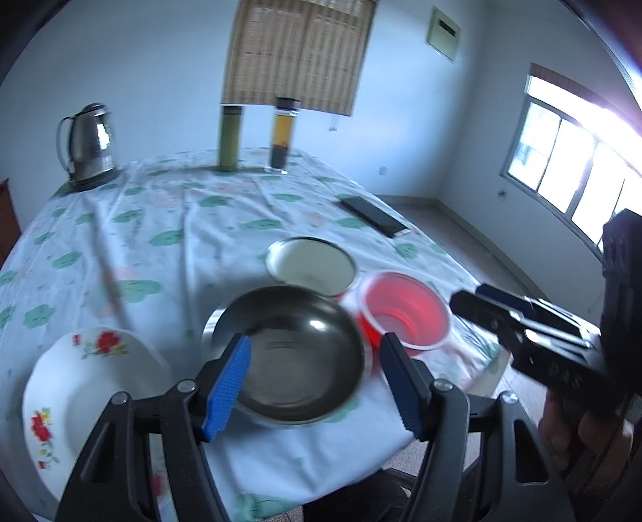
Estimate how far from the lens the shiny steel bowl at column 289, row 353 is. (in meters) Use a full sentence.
The shiny steel bowl at column 289, row 353 is at a depth of 0.210 metres.
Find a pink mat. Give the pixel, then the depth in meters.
I don't see a pink mat.
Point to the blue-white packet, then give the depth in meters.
The camera can't see the blue-white packet from here.
